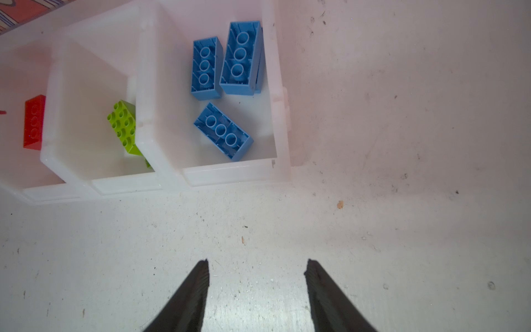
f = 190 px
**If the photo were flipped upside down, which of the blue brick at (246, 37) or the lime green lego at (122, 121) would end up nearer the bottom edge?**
the blue brick

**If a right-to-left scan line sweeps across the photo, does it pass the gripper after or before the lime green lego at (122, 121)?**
before

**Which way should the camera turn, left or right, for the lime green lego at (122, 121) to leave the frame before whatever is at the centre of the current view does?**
right

